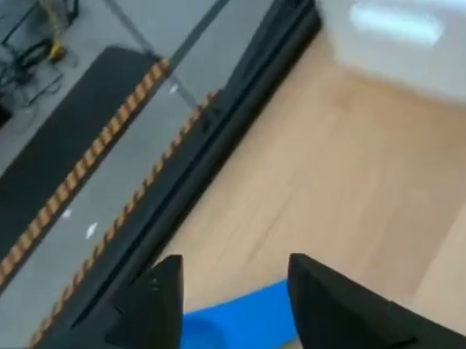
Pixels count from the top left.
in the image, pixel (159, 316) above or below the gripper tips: below
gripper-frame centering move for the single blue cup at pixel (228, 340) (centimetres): right 0.5, down 9.2
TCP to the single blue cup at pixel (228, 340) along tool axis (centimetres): 8.6
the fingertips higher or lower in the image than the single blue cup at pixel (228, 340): higher
